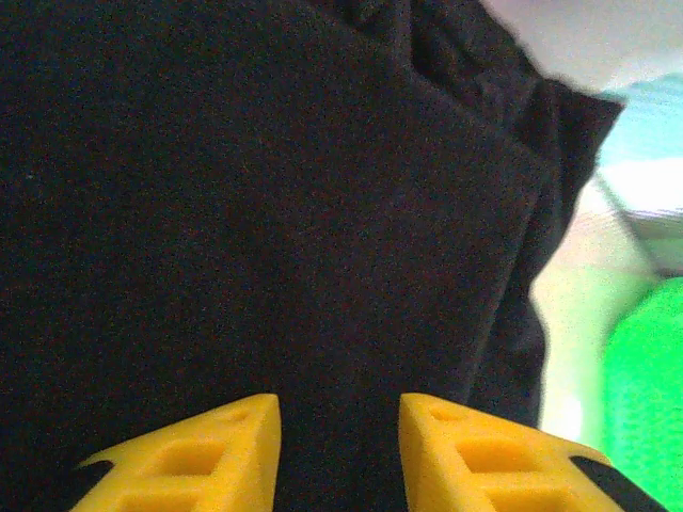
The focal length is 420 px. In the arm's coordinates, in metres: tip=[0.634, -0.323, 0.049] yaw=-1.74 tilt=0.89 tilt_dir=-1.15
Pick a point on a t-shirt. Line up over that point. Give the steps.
T-shirt: pixel (267, 192)
Going straight down, the gripper lands at: (298, 400)
Offset right in the image ≈ -0.009 m
Offset up in the image ≈ 0.050 m
Image right, in the arm's axes = (cos(yaw), sin(yaw)) = (cos(-1.74), sin(-1.74)) = (-0.168, -0.986)
Image up, in the arm's axes = (-sin(yaw), cos(yaw)) = (0.986, -0.168)
Move = offset right * image right + offset up * image up = -0.009 * (-0.168, -0.986) + 0.050 * (0.986, -0.168) = (0.051, 0.000) m
Goal = tip + move = (0.634, -0.323) + (0.051, 0.000) = (0.685, -0.323) m
Distance to move = sqrt(0.051^2 + 0.000^2) = 0.051 m
Lined up before moving (within 0.02 m)? 0.051 >= 0.02, so no
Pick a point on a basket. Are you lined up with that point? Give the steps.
Basket: pixel (646, 384)
Going straight down, the gripper lands at: (298, 400)
Offset right in the image ≈ 0.264 m
Offset up in the image ≈ -0.049 m, after correcting for the viewing angle (in raw pixels, the point is above the landing spot)
Image right, in the arm's axes = (cos(yaw), sin(yaw)) = (cos(-1.74), sin(-1.74)) = (-0.168, -0.986)
Image up, in the arm's axes = (-sin(yaw), cos(yaw)) = (0.986, -0.168)
Move = offset right * image right + offset up * image up = 0.264 * (-0.168, -0.986) + (-0.049) * (0.986, -0.168) = (-0.093, -0.252) m
Goal = tip + move = (0.634, -0.323) + (-0.093, -0.252) = (0.541, -0.575) m
Distance to move = sqrt((-0.093)^2 + (-0.252)^2) = 0.269 m
Lined up (within 0.02 m)? 0.269 >= 0.02, so no
